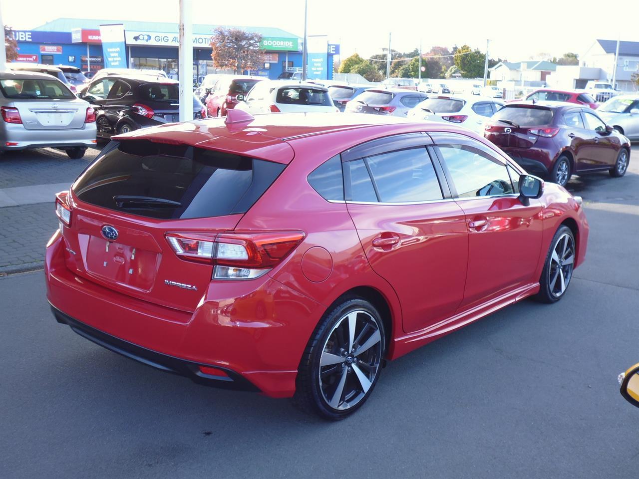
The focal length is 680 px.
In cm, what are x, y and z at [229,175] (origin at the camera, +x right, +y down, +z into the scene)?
(-47, -34, 356)

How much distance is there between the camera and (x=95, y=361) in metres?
4.63

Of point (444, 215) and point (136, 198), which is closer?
point (136, 198)

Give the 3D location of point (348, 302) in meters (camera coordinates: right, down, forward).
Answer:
(0.16, 0.35, 3.77)

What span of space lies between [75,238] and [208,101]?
17.4m

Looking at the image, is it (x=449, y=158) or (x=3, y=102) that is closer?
(x=449, y=158)

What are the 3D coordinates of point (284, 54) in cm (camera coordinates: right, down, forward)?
(-333, -1773, 6519)

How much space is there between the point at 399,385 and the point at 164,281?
179 centimetres

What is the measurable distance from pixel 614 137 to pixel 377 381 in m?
12.4

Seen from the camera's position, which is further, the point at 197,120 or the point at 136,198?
the point at 197,120

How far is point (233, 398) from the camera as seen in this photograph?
4223 millimetres

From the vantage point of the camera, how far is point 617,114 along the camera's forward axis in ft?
72.9

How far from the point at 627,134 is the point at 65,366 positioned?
845 inches

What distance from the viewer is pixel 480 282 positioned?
4.89 metres

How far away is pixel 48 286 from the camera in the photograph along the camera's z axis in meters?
4.09

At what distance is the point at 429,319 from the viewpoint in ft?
14.7

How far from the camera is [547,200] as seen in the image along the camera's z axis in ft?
18.6

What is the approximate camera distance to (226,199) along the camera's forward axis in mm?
3465

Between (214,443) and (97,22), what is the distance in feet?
235

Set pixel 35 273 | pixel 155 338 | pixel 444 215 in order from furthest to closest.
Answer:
pixel 35 273 → pixel 444 215 → pixel 155 338

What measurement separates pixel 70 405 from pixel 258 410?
1.11 metres

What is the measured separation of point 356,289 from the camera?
387 centimetres

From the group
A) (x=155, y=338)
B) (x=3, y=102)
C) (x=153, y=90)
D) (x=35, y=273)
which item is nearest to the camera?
(x=155, y=338)
